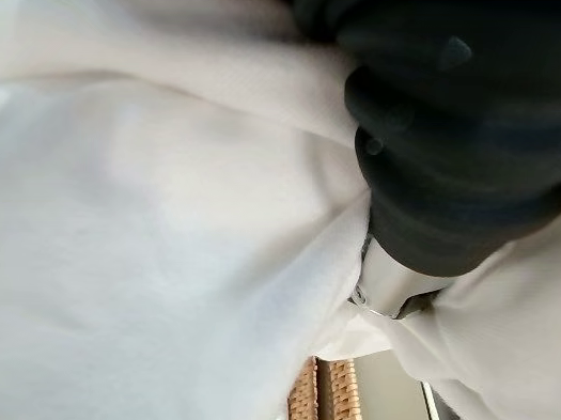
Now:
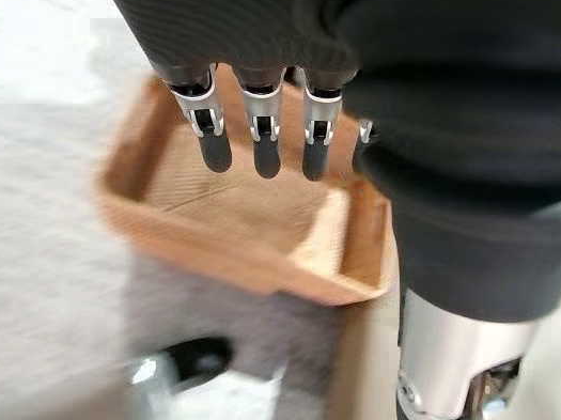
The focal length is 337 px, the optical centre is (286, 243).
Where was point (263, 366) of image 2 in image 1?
out of view
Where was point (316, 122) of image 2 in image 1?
moved
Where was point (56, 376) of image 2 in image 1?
out of view
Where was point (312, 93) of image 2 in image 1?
moved
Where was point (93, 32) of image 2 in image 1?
out of view
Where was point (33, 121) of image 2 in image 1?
out of view
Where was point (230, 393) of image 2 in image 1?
out of view
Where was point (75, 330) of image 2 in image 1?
out of view
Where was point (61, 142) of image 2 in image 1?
out of view
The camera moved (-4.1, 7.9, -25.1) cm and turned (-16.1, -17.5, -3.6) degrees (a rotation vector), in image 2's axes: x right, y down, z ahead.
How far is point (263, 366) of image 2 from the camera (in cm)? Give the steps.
In image 1: out of view, so can't triangulate
Depth ≈ 60.1 cm
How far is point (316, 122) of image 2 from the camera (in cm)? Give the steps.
In image 1: it moved, so can't triangulate
Depth ≈ 14.9 cm
